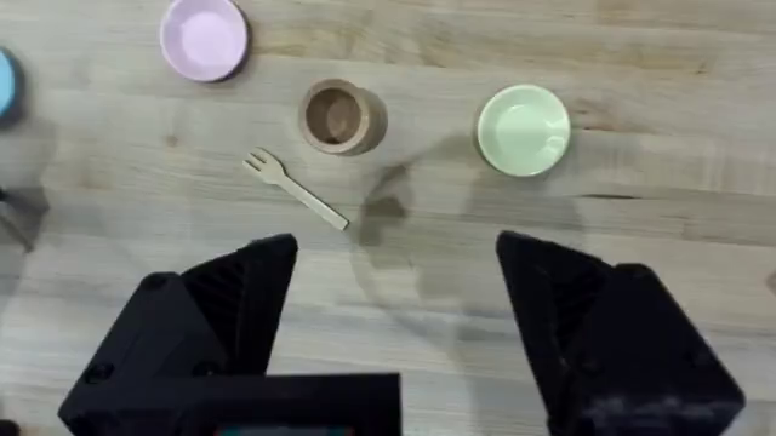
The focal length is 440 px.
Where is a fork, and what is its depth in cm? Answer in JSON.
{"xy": [262, 162], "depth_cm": 41.4}
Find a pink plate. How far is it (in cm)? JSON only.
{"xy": [203, 23], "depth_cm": 40.0}
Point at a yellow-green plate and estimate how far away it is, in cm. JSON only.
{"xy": [524, 126], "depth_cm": 39.3}
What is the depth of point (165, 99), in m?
0.415
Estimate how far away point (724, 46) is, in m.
0.385
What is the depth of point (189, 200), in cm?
42.2
